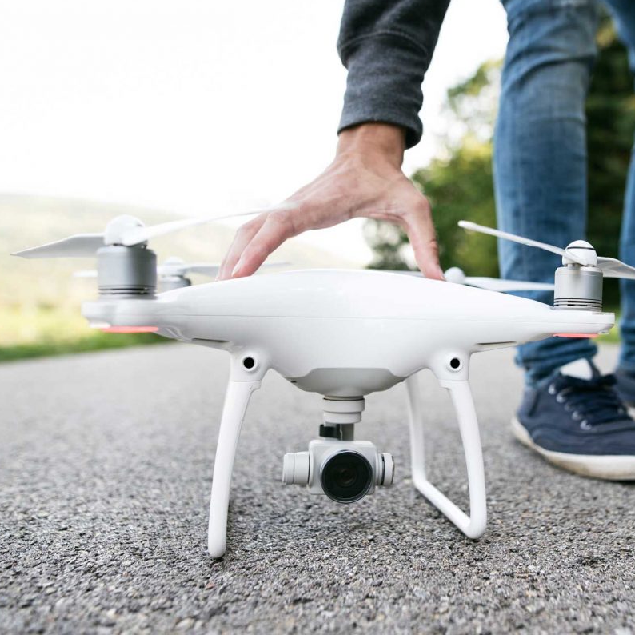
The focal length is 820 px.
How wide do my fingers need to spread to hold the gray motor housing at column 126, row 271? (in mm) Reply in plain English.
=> The true width of the gray motor housing at column 126, row 271 is 28mm.
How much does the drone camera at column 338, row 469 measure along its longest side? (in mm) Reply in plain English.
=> A ruler laid along the drone camera at column 338, row 469 would read about 65mm.
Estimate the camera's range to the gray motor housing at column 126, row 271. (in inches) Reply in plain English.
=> In this image, the depth of the gray motor housing at column 126, row 271 is roughly 16.7in.
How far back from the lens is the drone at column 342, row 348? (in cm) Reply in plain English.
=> From the lens, the drone at column 342, row 348 is about 46.1cm away.
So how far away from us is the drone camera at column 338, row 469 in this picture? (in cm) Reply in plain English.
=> From the viewpoint of this photo, the drone camera at column 338, row 469 is 48.4cm away.
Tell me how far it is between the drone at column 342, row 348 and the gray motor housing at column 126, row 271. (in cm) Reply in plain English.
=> Straight-line distance, the drone at column 342, row 348 to the gray motor housing at column 126, row 271: 12.1cm.
